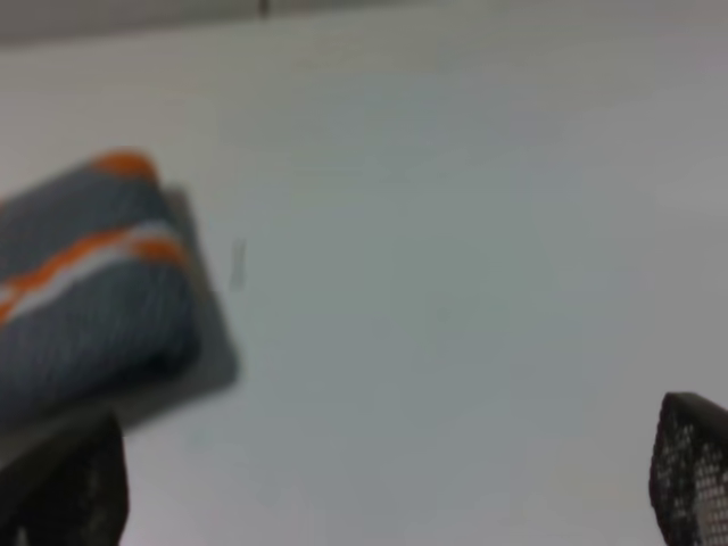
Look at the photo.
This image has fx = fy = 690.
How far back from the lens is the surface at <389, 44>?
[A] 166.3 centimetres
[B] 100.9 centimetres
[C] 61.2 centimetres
C
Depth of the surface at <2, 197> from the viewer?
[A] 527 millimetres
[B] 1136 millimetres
A
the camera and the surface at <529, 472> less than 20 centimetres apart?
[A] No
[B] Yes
A
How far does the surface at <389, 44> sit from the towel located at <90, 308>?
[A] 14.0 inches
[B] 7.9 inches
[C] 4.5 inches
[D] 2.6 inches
A
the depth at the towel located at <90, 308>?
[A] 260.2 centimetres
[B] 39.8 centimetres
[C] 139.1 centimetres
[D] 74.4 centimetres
B
